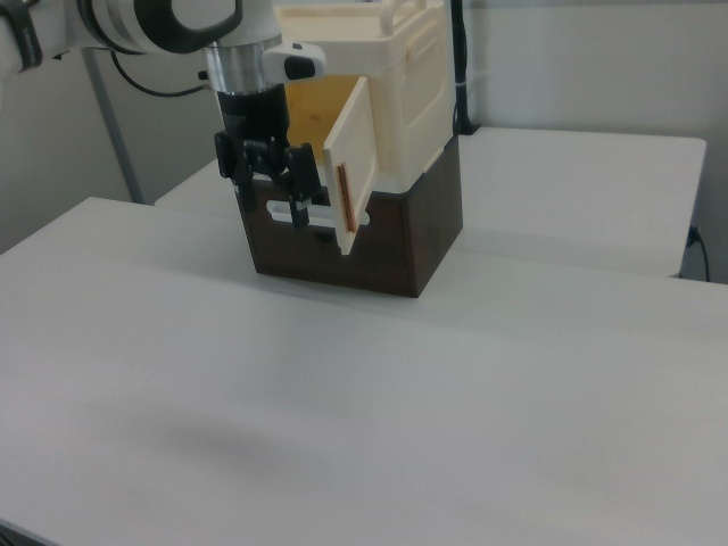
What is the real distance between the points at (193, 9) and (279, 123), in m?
0.168
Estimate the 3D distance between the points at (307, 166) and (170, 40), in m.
0.205
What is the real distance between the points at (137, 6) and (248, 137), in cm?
18.9
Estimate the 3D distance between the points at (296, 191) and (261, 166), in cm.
5.0
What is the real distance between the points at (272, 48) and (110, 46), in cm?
16.3
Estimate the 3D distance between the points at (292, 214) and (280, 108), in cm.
12.3
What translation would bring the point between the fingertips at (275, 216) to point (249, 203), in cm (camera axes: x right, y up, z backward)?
-3.6, 1.9, -2.0
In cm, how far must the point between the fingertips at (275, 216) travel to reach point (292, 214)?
5.0
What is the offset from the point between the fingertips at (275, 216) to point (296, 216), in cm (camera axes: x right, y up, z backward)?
3.0, -0.3, 4.3
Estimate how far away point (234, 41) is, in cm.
71.2
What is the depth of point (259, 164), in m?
0.799
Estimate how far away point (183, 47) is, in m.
0.657
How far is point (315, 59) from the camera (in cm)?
74.1
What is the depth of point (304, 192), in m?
0.783
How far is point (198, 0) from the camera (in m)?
0.639
